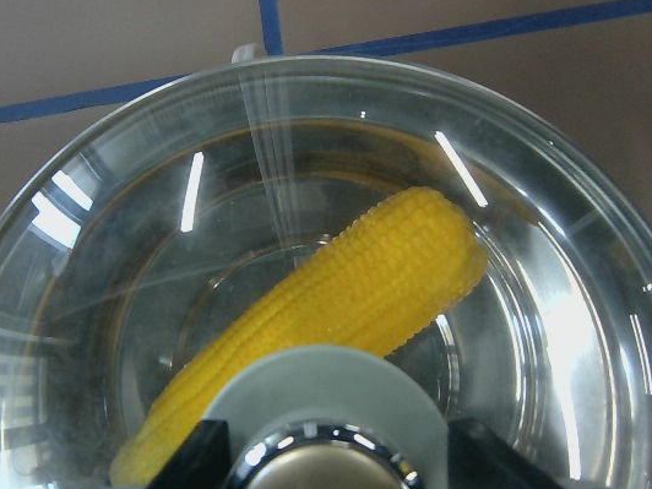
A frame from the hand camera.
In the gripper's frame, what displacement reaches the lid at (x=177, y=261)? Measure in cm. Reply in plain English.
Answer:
The fingertips will meet the lid at (x=177, y=261) after a gripper-frame move of 6.7 centimetres left, 3.3 centimetres up and 10.9 centimetres forward.
